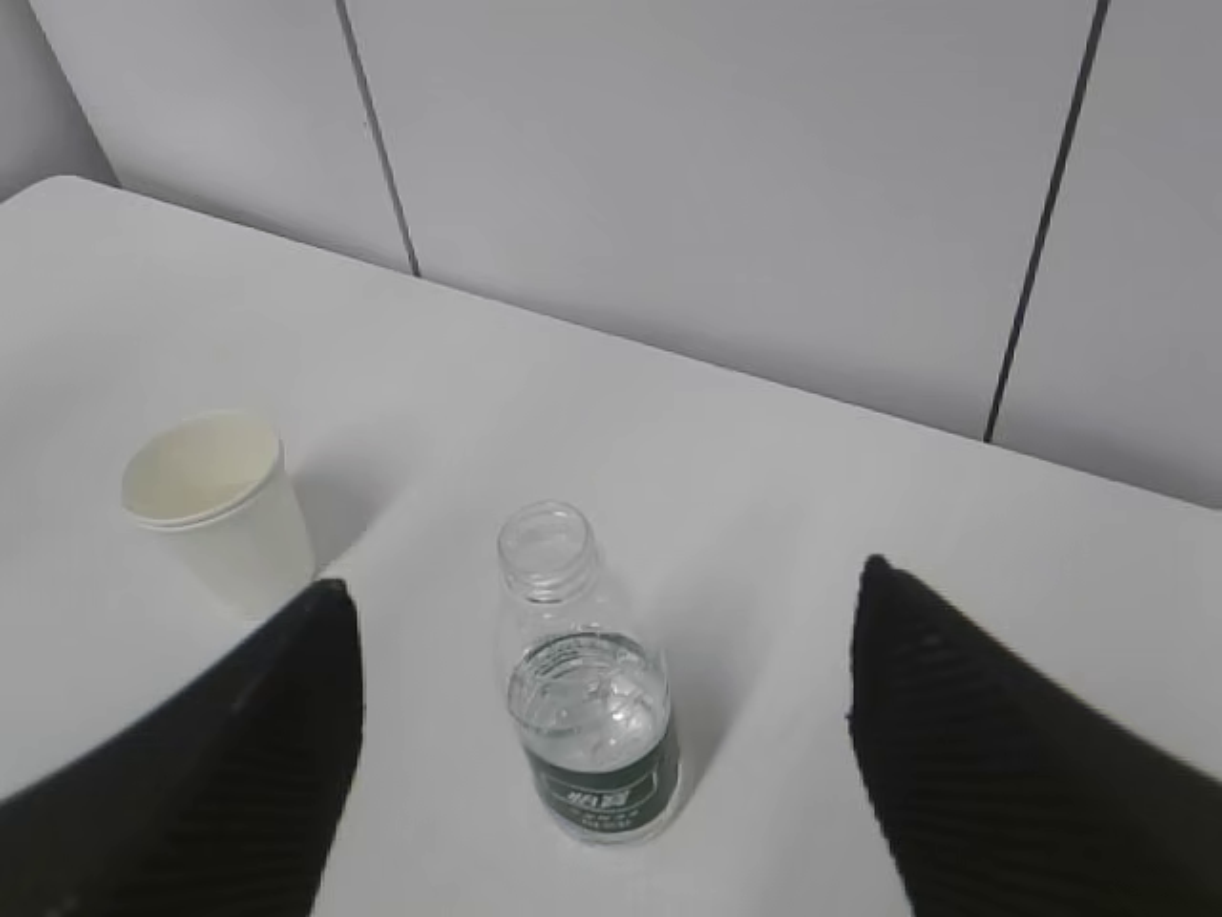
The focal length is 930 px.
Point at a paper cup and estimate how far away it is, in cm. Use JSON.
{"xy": [205, 486], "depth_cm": 47.3}
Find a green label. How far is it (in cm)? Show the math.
Location: (621, 801)
Edge pixels: (540, 798), (676, 768)
Size in the image = sqrt((676 - 540)^2 + (798 - 768)^2) = 139 px
True size ≈ 5.4 cm
Depth = focal length * true size / size in the image = 930 * 5.4 / 139 = 36.1 cm
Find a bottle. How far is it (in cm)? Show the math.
Location: (587, 692)
Edge pixels: (503, 686), (663, 659)
Size in the image = sqrt((663 - 503)^2 + (686 - 659)^2) = 162 px
True size ≈ 5.7 cm
Depth = focal length * true size / size in the image = 930 * 5.7 / 162 = 32.7 cm
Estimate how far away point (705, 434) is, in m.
0.547
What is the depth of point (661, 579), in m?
0.477
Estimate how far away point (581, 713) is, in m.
0.312
